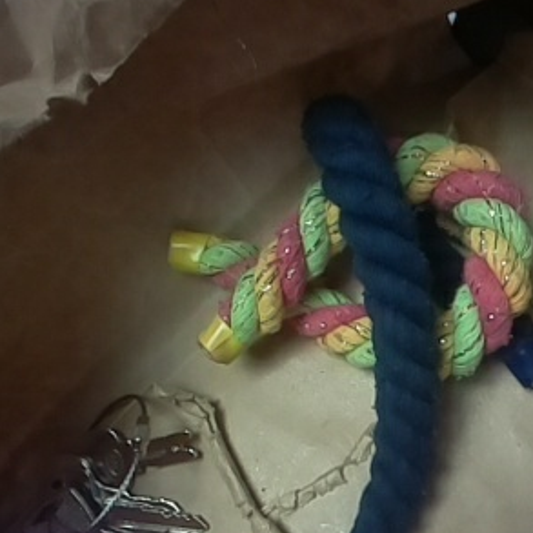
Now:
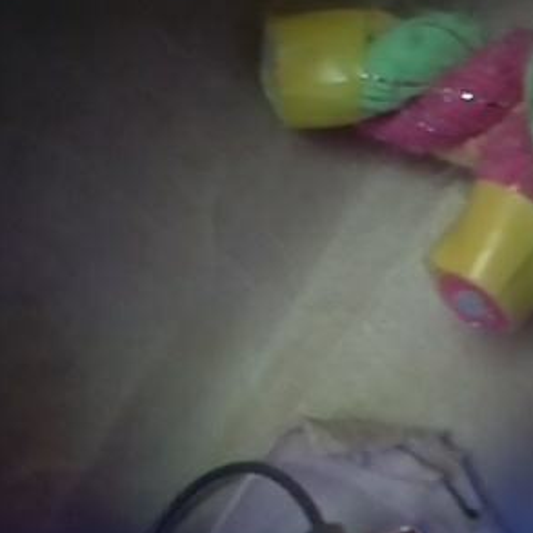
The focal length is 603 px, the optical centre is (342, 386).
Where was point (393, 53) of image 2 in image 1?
[211, 256]
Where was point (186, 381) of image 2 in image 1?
[122, 358]
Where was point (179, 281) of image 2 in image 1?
[126, 318]
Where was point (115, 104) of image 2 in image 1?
[111, 252]
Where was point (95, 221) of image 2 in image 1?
[96, 291]
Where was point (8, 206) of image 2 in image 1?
[65, 284]
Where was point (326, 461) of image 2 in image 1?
[168, 401]
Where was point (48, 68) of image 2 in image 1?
[88, 240]
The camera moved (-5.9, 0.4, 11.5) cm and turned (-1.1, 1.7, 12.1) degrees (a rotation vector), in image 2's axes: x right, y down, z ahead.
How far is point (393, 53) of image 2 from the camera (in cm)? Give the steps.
Match in image 1: (211, 256)
Lens distortion: too large to triangulate
Estimated depth ≈ 6.7 cm
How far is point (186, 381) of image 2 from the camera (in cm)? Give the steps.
Match in image 1: (122, 358)
Lens distortion: small
With the camera's turn undone = (122, 358) rotated by (1.1, -1.7, -12.1) degrees = (99, 395)
Disparity in x = 99 - 186 = -87 px
Pixels from centre = 99 - 342 = -243 px
Depth = (focal length × move right - pixels from centre × move ahead) / disparity = (603 × (-5.9) - (-243) × 11.5) / (-87) = (-3557.7 - (-2794.5)) / (-87) = -763.2 / (-87) = 8.8 cm
